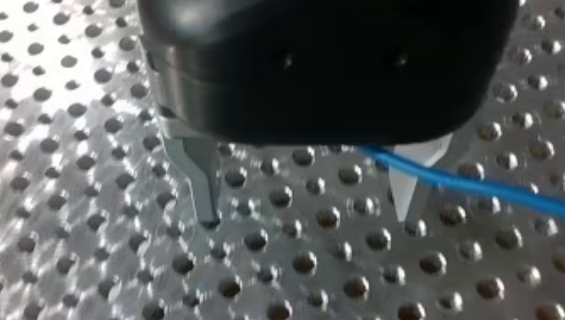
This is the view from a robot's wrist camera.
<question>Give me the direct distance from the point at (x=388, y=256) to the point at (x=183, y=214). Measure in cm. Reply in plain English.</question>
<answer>My estimate is 7.9 centimeters.</answer>
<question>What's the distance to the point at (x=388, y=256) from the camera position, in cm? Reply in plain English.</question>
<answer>18.5 centimeters or so.</answer>
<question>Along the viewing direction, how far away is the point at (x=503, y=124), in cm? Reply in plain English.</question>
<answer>20.6 centimeters or so.</answer>
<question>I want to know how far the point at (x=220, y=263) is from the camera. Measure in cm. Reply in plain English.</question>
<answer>About 18.9 centimeters from the camera.</answer>
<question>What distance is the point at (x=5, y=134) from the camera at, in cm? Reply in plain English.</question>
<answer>Estimated at 22.4 centimeters.</answer>
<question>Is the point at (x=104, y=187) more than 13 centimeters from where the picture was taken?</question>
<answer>yes</answer>
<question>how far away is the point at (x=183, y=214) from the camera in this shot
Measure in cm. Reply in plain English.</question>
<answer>About 19.9 centimeters from the camera.</answer>
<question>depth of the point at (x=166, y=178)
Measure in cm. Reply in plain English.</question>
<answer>The camera is 20.7 centimeters from the point at (x=166, y=178).</answer>
